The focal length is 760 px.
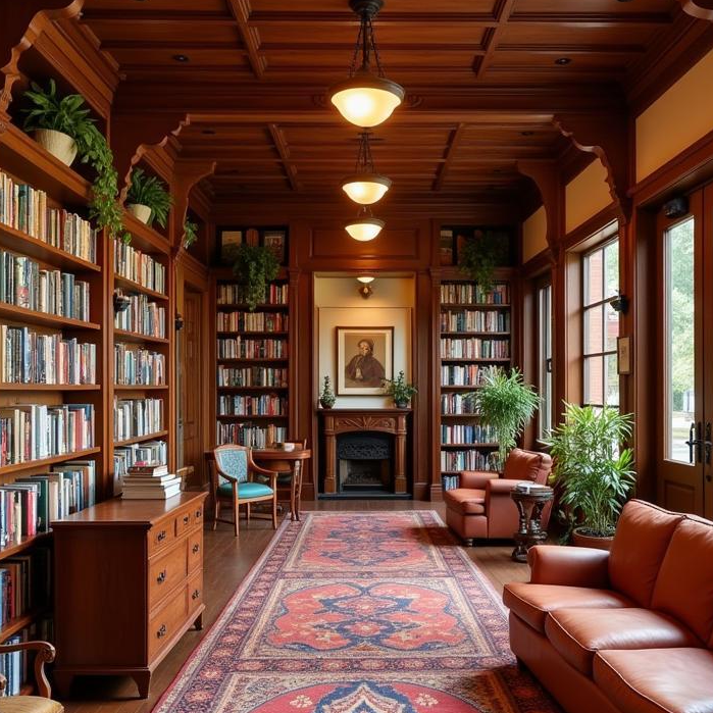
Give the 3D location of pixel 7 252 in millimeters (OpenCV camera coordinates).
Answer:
(-1704, -507, 3750)

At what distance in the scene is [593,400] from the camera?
7128 mm

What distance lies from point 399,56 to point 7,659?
14.3ft

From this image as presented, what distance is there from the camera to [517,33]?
4997 mm

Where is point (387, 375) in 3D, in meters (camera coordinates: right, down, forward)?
(0.41, 0.26, 10.08)

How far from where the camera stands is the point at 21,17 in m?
3.51

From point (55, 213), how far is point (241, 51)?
1.90 meters

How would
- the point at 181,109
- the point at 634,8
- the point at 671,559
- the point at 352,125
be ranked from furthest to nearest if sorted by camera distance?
the point at 352,125 → the point at 181,109 → the point at 634,8 → the point at 671,559

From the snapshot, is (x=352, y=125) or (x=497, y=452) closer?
(x=352, y=125)

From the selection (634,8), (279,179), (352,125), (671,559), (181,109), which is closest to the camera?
(671,559)

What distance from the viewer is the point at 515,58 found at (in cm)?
540

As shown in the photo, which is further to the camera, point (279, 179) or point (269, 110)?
point (279, 179)

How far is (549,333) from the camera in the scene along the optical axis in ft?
29.6

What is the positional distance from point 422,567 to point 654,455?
199cm

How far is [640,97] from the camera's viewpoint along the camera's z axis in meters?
5.63

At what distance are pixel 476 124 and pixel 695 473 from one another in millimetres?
3460

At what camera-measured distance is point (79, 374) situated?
14.9ft

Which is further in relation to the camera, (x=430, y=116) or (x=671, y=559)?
(x=430, y=116)

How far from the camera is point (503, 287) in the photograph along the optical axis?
31.7 ft

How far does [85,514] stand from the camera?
3.92 metres

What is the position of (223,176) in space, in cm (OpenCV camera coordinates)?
(-150, -202, 867)

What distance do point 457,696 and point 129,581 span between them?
1.66 m

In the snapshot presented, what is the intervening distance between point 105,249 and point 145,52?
142 centimetres
